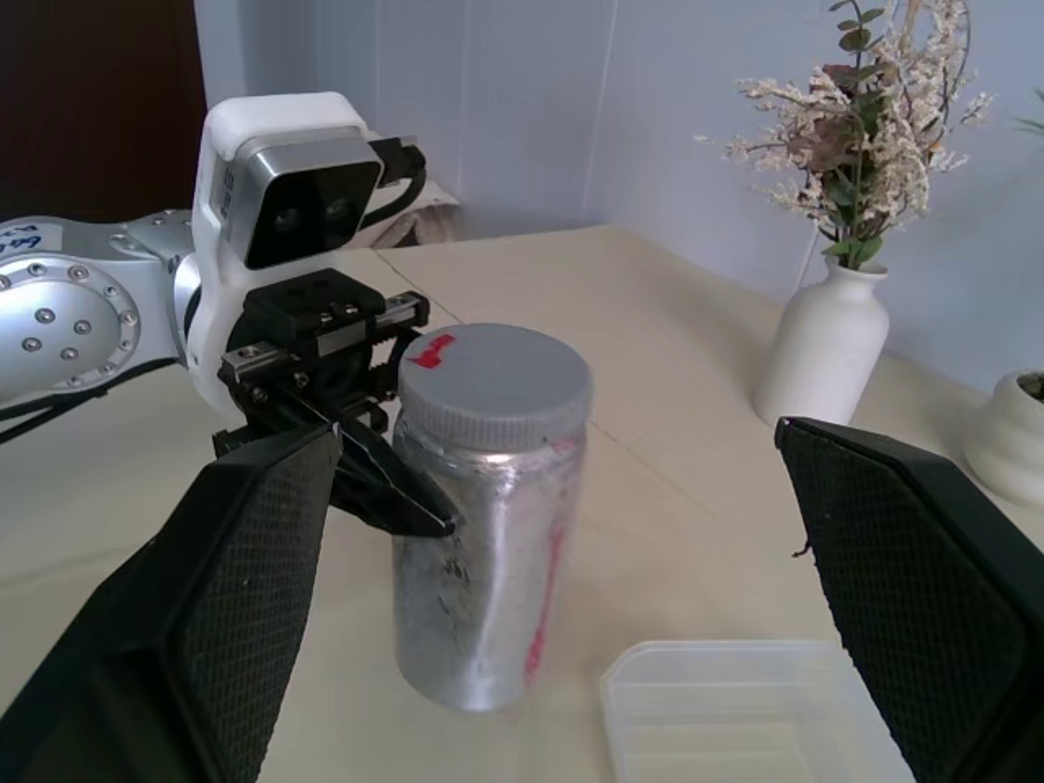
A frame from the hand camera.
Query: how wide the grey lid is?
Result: 2.2 inches.
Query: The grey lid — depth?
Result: 7.3 inches.
